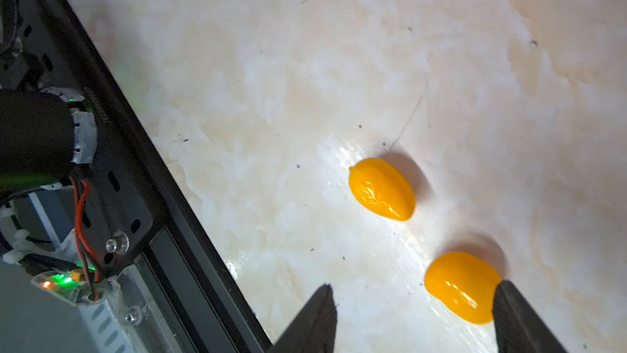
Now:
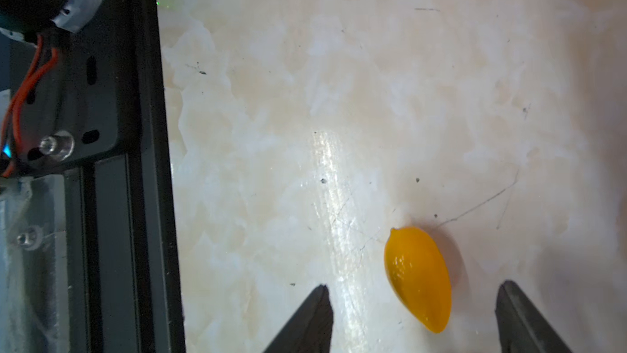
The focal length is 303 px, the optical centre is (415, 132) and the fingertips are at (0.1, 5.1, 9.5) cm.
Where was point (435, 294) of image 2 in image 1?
[401, 198]
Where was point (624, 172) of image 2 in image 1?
[501, 29]
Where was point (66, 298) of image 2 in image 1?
[175, 342]
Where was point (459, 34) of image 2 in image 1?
[339, 1]
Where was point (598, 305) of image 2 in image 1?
[525, 140]
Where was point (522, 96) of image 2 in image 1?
[404, 19]
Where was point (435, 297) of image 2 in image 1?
[402, 200]
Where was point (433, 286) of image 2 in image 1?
[397, 193]
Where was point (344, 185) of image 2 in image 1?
[313, 160]
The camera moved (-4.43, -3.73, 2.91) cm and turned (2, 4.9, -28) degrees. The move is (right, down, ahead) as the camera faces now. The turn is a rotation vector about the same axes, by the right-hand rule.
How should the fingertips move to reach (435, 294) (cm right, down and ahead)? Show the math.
Match in image 1: (401, 198)
Lens distortion: small
With the camera's turn undone = (401, 198) rotated by (-2, -4.9, 28) degrees = (343, 189)
Shift in y = 189 − 294 = -105 px
Pixels from centre = 189 − 132 = 57 px
Depth = (focal length × move down − pixels from centre × move ahead) / shift = (303 × (-3.73) − 57 × 2.91) / (-105) = (-1130.19 − 165.87) / (-105) = -1296.06 / (-105) = 12.3 cm
Right of the camera ≈ 0.8 cm
Down from the camera ≈ 6.2 cm
Offset = (right, down, depth) − fingertips = (0.8, 6.2, 12.3) − (0.1, 5.1, 9.5) = (0.7, 1.1, 2.8) cm
If I closed now, would that point be between the fingertips? no
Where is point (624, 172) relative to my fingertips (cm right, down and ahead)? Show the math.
Match in image 1: (501, 29)
Lens distortion: small
With the camera's turn undone = (501, 29) rotated by (-2, -4.9, 28) degrees = (508, 87)
Shift in x = 508 − 624 = -116 px
Pixels from centre = 508 − 415 = 93 px
Depth = (focal length × move right − pixels from centre × move ahead) / shift = (303 × (-4.43) − 93 × 2.91) / (-116) = (-1342.29 − 270.63) / (-116) = -1612.92 / (-116) = 13.9 cm
Right of the camera ≈ 9.7 cm
Down from the camera ≈ 1.7 cm
Offset = (right, down, depth) − fingertips = (9.7, 1.7, 13.9) − (0.1, 5.1, 9.5) = (9.6, -3.4, 4.4) cm
If I closed now, would that point be between the fingertips? no
